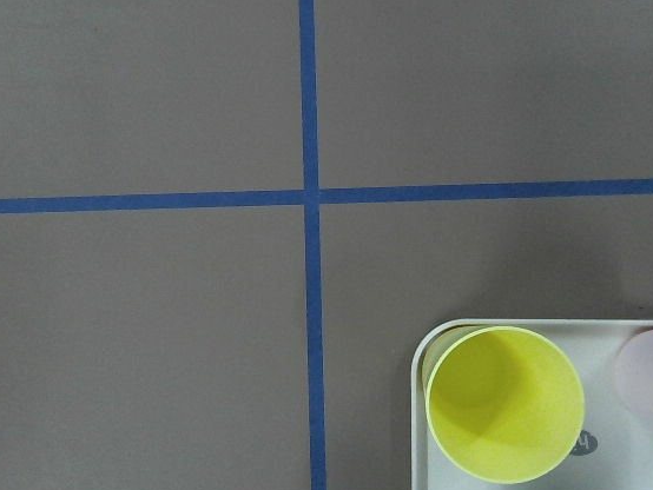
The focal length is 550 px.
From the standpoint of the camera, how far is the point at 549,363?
0.994 ft

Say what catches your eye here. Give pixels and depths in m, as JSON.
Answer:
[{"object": "yellow plastic cup", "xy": [507, 403], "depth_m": 0.337}]

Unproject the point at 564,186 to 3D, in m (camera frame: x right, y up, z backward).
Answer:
(0.152, 0.037, -0.355)

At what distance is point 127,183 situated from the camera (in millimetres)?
365

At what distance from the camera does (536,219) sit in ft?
1.17

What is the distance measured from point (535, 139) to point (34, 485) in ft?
1.32

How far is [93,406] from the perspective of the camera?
36.2 cm

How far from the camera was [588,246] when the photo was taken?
1.161 ft

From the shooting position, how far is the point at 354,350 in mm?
357

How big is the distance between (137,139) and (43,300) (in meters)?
0.13

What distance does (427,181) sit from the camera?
0.36 meters

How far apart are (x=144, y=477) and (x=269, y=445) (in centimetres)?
8.6

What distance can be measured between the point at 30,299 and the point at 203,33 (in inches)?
8.44

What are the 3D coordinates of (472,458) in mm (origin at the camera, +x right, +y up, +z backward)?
(79, -116, -299)

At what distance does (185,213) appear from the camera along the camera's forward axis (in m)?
0.36
